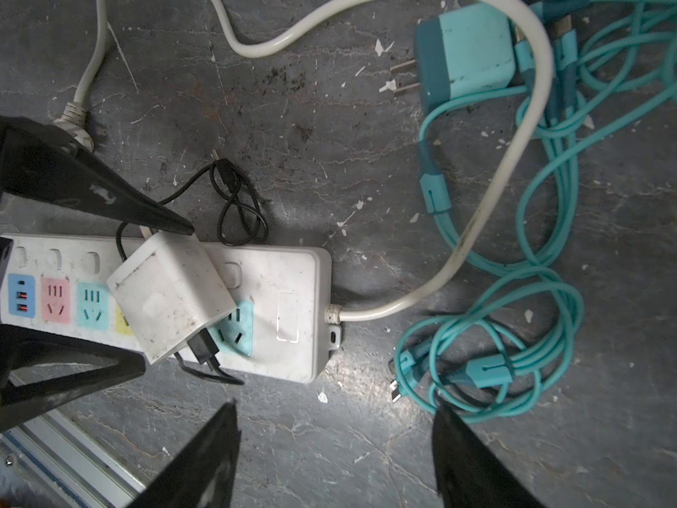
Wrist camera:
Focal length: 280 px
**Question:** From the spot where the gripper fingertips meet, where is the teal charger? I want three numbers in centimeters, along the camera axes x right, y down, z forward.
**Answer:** [6.6, -14.1, 5.2]

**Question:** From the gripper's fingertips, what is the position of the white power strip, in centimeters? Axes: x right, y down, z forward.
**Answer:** [-2.4, -3.4, 7.9]

